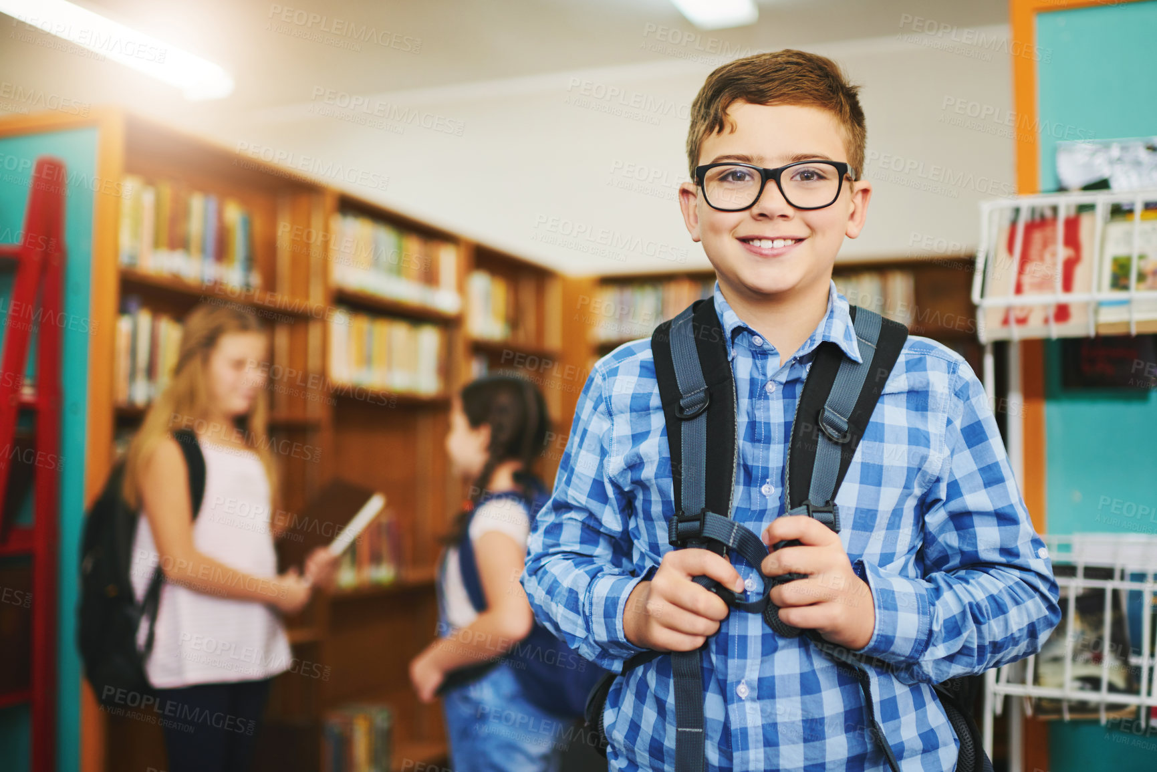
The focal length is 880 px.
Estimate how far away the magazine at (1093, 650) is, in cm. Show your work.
Endpoints: (1087, 566), (1087, 719)
Physical size ≈ 22.3 cm
Size in the image = 719 − 566 = 153 px
Distance = focal length × physical size / size in the image = 880 × 22.3 / 153 = 128.3 cm
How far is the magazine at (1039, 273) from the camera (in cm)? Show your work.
Endpoints: (1041, 208), (1041, 337)
Physical size ≈ 19.2 cm
Size in the image = 337 − 208 = 129 px
Distance = focal length × physical size / size in the image = 880 × 19.2 / 129 = 131.0 cm
